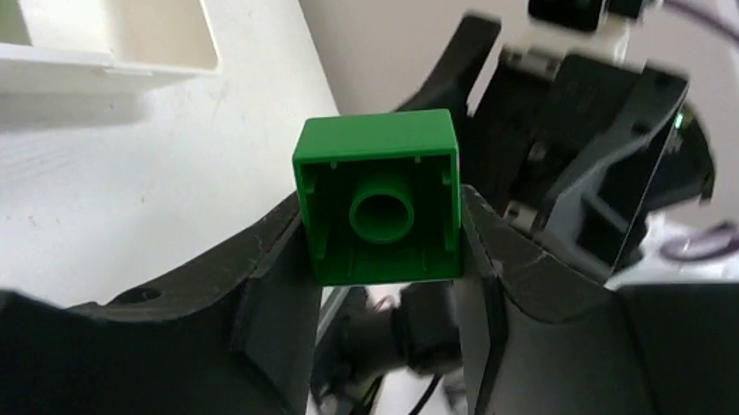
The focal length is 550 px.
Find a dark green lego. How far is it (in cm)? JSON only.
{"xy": [377, 181], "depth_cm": 11.4}
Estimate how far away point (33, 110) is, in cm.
29.0
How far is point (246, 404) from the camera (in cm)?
7.3
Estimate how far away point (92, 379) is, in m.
0.044
